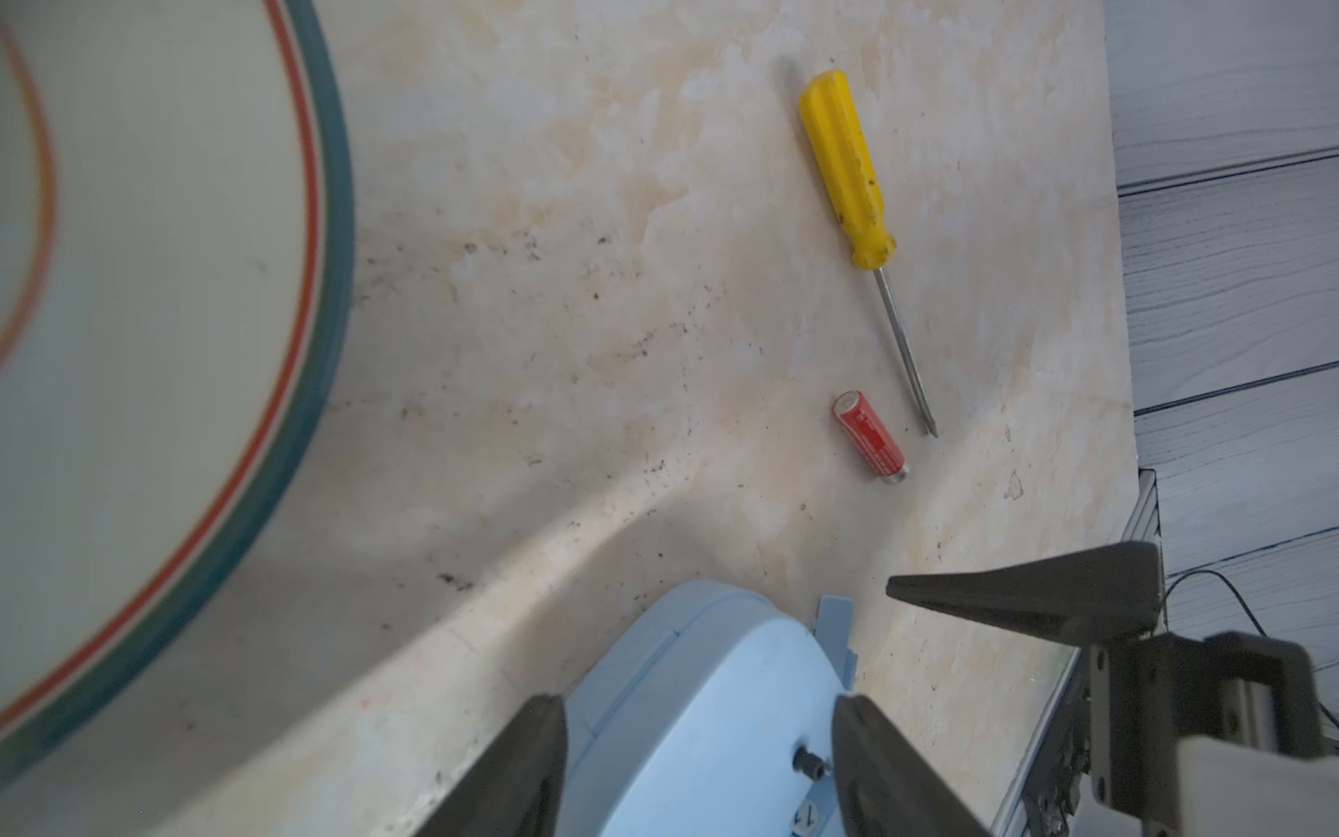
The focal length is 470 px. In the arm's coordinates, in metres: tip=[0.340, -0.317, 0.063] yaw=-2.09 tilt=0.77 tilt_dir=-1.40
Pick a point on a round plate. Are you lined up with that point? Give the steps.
Round plate: pixel (178, 190)
Where the gripper would land if lowered straight down: (585, 632)
Offset right in the image ≈ -0.078 m
Offset up in the image ≈ 0.090 m
Image right, in the arm's axes = (cos(yaw), sin(yaw)) = (cos(-2.09), sin(-2.09)) = (-0.496, -0.868)
Image up, in the arm's axes = (-sin(yaw), cos(yaw)) = (0.868, -0.496)
Move = offset right × image right + offset up × image up = -0.078 × (-0.496, -0.868) + 0.090 × (0.868, -0.496) = (0.117, 0.023) m
Goal = tip + move = (0.340, -0.317) + (0.117, 0.023) = (0.457, -0.294) m
Length of the move = √(0.117² + 0.023²) = 0.119 m
Lined up (within 0.02 m)? 0.119 ≥ 0.02, so no
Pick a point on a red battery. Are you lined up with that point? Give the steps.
Red battery: pixel (853, 411)
Where the gripper would land if lowered straight down: (585, 632)
Offset right in the image ≈ 0.106 m
Offset up in the image ≈ 0.062 m
Image right, in the arm's axes = (cos(yaw), sin(yaw)) = (cos(-2.09), sin(-2.09)) = (-0.496, -0.868)
Image up, in the arm's axes = (-sin(yaw), cos(yaw)) = (0.868, -0.496)
Move = offset right × image right + offset up × image up = 0.106 × (-0.496, -0.868) + 0.062 × (0.868, -0.496) = (0.001, -0.123) m
Goal = tip + move = (0.340, -0.317) + (0.001, -0.123) = (0.341, -0.440) m
Length of the move = √(0.001² + (-0.123)²) = 0.123 m
Lined up (within 0.02 m)? 0.123 ≥ 0.02, so no
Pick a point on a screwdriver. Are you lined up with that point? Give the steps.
Screwdriver: pixel (830, 114)
Where the gripper would land if lowered straight down: (585, 632)
Offset right in the image ≈ 0.084 m
Offset up in the image ≈ 0.159 m
Image right, in the arm's axes = (cos(yaw), sin(yaw)) = (cos(-2.09), sin(-2.09)) = (-0.496, -0.868)
Image up, in the arm's axes = (-sin(yaw), cos(yaw)) = (0.868, -0.496)
Move = offset right × image right + offset up × image up = 0.084 × (-0.496, -0.868) + 0.159 × (0.868, -0.496) = (0.096, -0.152) m
Goal = tip + move = (0.340, -0.317) + (0.096, -0.152) = (0.436, -0.469) m
Length of the move = √(0.096² + (-0.152)²) = 0.180 m
Lined up (within 0.02 m)? 0.180 ≥ 0.02, so no
